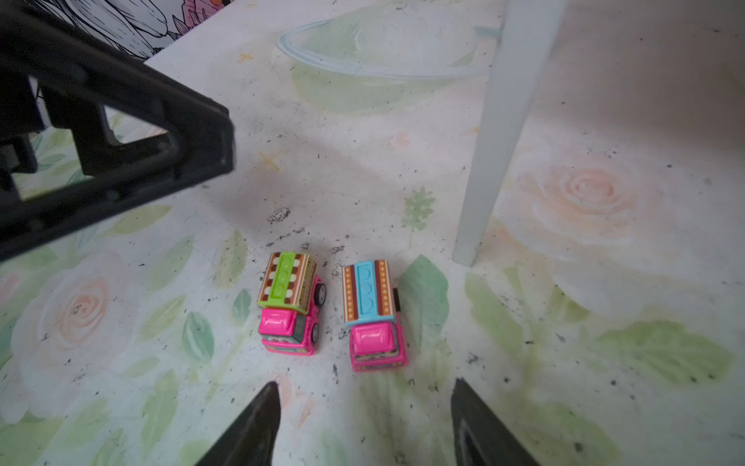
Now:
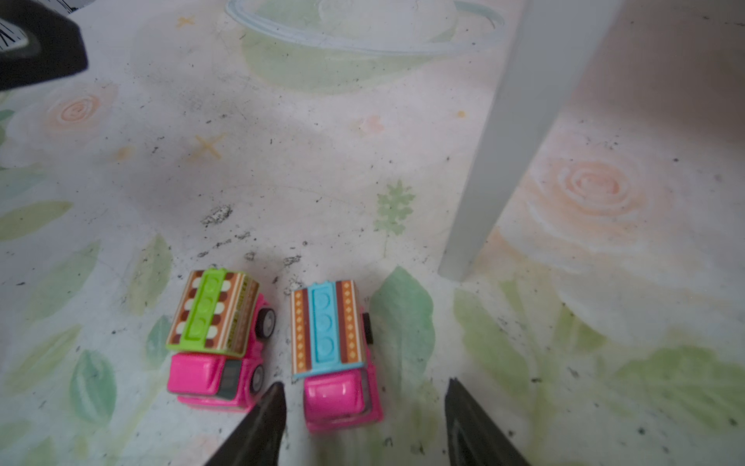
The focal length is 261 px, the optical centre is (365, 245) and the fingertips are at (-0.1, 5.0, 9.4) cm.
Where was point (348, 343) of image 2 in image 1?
[383, 302]
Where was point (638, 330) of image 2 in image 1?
[618, 307]
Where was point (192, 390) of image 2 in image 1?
[276, 332]
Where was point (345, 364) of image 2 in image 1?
[381, 316]
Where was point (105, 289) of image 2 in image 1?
[201, 269]
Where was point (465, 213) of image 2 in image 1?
[468, 210]
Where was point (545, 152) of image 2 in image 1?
[549, 161]
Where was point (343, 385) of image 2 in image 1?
[379, 330]
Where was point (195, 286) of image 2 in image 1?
[275, 263]
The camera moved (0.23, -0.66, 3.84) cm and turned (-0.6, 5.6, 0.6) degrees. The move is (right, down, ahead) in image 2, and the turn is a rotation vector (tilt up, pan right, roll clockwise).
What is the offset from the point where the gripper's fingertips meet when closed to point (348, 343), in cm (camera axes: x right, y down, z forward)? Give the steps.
Same point in image 1: (383, 302)
Lens distortion: small
Corrected for the turn = (383, 302) rotated by (0.6, -5.6, -0.6) degrees = (358, 299)
Shift in y = 299 - 343 = -44 px
Pixels from centre = 299 - 245 = 54 px
Depth = (focal length · move down - pixels from centre · move ahead) / shift = (261 · (-0.66) - 54 · 3.84) / (-44) = (-172.26 - 207.36) / (-44) = -379.62 / (-44) = 8.6 cm
Right of the camera ≈ -0.5 cm
Down from the camera ≈ 3.0 cm
From the fingertips = (right, down, depth) - fingertips = (-0.5, 3.0, 8.6) - (-0.1, 5.0, 9.4) = (-0.4, -2.0, -0.8) cm
Between the fingers? no
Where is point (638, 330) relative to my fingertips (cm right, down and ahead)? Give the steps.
Same point in image 1: (618, 307)
Lens distortion: small
Corrected for the turn = (618, 307) rotated by (0.6, -5.6, -0.6) degrees = (573, 297)
Shift in x = 573 - 638 = -65 px
Pixels from centre = 573 - 365 = 208 px
Depth = (focal length · move right - pixels from centre · move ahead) / shift = (261 · 0.23 - 208 · 3.84) / (-65) = (60.03 - 798.72) / (-65) = -738.69 / (-65) = 11.4 cm
Right of the camera ≈ 12.0 cm
Down from the camera ≈ 3.4 cm
From the fingertips = (right, down, depth) - fingertips = (12.0, 3.4, 11.4) - (-0.1, 5.0, 9.4) = (12.1, -1.6, 2.0) cm
Between the fingers? no
